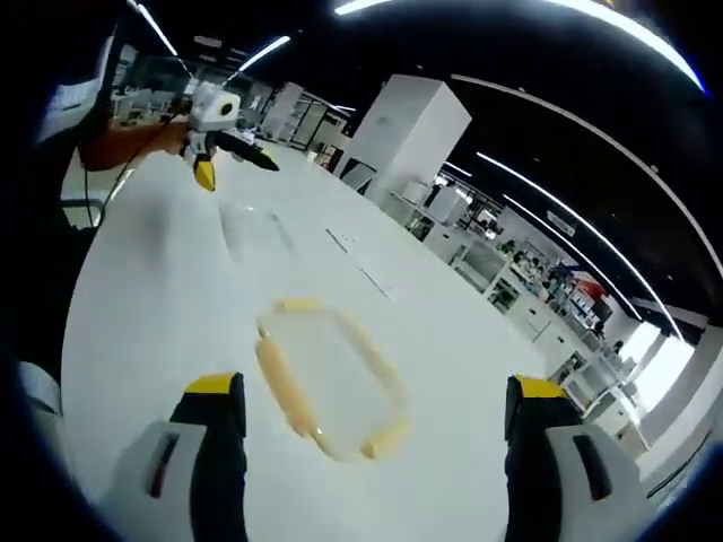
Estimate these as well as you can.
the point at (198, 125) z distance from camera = 0.228 m
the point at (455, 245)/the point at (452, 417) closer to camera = The point at (452, 417)
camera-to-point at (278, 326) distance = 0.289 m
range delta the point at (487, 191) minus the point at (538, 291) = 2.445 m
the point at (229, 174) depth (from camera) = 0.637 m
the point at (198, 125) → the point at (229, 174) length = 0.477 m
